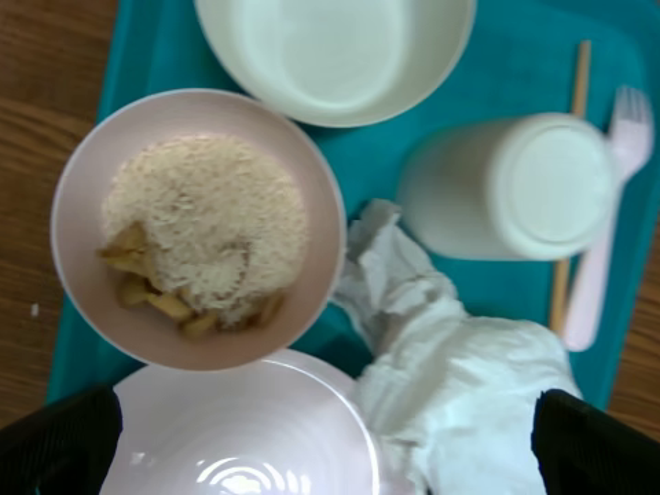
Exercise: find the lateral displacement from the fingertips to the bowl at [182, 112].
Answer:
Left: 2.5 in.
Check whether the white cup sits less than 2 in away from the jaw tips.
Answer:
No.
Compute the distance along the gripper's forward axis from the finger tips to the bowl at [182, 112].
Answer:
5.0 in.
